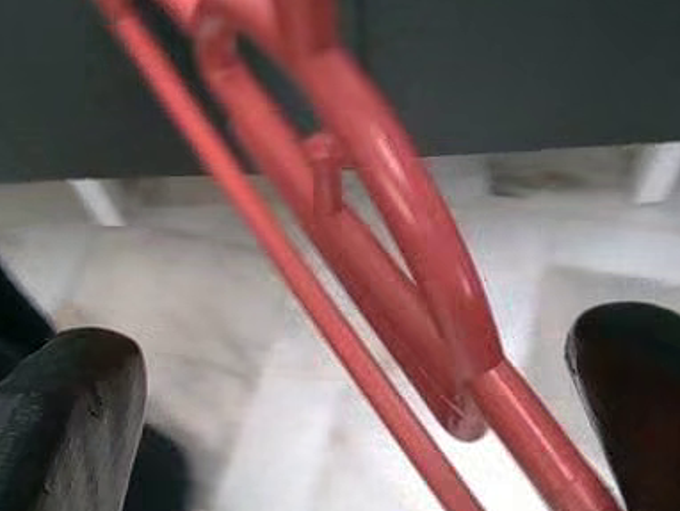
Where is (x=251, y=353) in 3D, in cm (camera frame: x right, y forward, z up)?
(-11.0, 88.7, -12.2)

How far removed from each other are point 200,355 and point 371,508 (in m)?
0.283

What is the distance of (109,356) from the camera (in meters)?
0.087

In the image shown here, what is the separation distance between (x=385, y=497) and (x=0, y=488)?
77.5 cm

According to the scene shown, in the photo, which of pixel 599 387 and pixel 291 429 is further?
pixel 291 429

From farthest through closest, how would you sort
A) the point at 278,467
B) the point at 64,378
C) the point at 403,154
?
the point at 278,467 → the point at 403,154 → the point at 64,378

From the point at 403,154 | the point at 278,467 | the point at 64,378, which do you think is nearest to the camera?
the point at 64,378

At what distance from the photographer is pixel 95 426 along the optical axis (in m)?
0.077

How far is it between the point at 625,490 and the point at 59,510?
0.214 feet

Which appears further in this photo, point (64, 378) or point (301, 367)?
point (301, 367)

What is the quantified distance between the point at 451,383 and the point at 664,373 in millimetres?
32

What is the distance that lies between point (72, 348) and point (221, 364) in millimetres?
814

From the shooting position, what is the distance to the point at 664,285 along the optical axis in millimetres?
896

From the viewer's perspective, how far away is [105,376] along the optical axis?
3.23 inches

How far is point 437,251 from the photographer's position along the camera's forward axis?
0.096 metres

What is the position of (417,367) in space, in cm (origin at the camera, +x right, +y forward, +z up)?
(1.2, 11.4, -1.8)

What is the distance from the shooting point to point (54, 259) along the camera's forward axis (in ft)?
3.170

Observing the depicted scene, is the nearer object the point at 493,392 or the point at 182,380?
the point at 493,392

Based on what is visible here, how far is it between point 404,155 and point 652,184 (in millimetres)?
909

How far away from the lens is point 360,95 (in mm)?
102

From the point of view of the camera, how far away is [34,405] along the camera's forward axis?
0.070 m

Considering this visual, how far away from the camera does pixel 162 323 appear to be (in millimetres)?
913

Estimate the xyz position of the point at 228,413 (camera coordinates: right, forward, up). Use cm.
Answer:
(-13.4, 85.0, -19.0)
